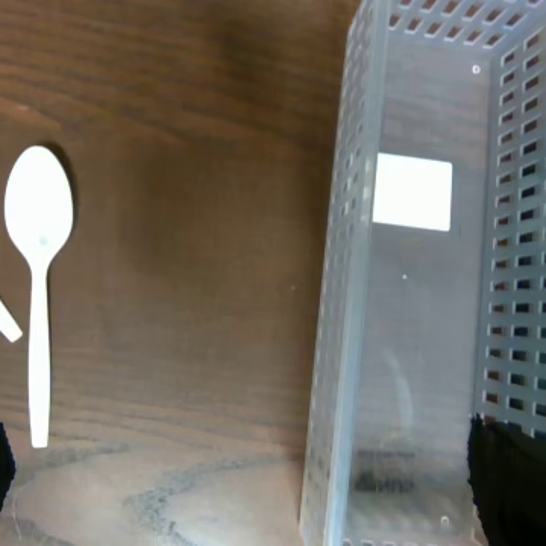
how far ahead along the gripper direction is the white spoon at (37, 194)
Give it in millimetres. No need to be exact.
206
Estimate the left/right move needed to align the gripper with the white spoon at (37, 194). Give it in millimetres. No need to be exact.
left: 114
